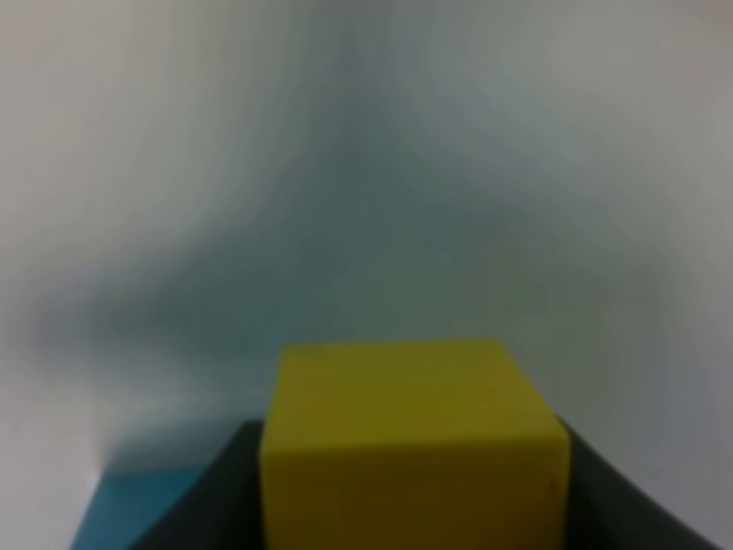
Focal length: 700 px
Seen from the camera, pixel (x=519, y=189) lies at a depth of 16 centimetres.
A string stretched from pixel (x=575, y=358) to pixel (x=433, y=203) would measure 5 centimetres.
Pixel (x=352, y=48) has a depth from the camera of 15 centimetres.
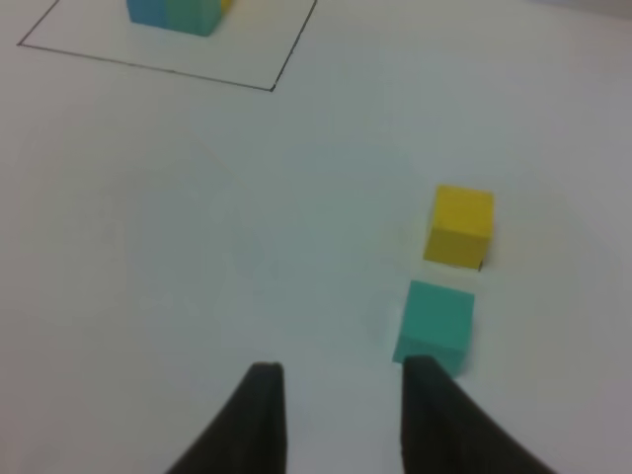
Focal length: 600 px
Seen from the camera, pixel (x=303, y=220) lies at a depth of 45 centimetres.
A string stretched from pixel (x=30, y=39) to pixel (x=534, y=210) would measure 48 centimetres.
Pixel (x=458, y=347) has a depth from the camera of 35 centimetres.
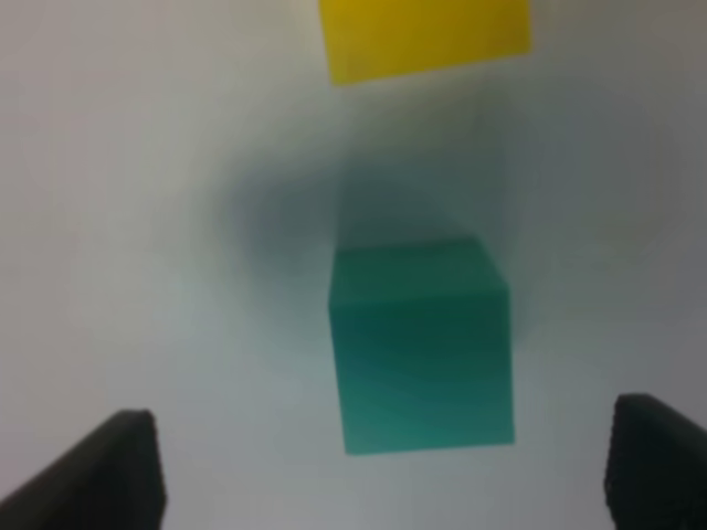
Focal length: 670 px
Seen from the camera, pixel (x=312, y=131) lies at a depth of 17 centimetres.
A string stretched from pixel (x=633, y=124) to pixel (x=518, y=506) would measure 11 centimetres.
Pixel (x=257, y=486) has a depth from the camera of 20 centimetres.
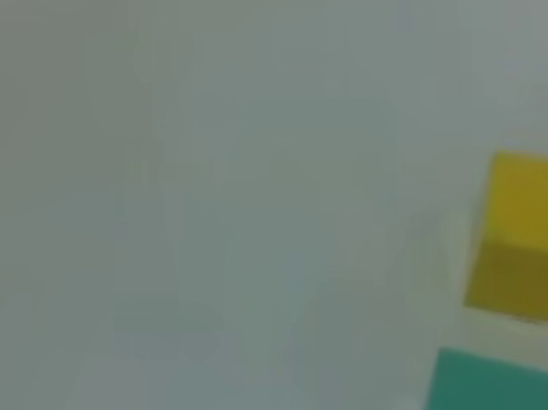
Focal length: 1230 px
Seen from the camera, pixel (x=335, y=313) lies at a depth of 43 centimetres.
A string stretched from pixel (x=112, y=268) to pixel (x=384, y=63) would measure 15 centimetres.
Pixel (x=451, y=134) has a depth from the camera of 49 centimetres.
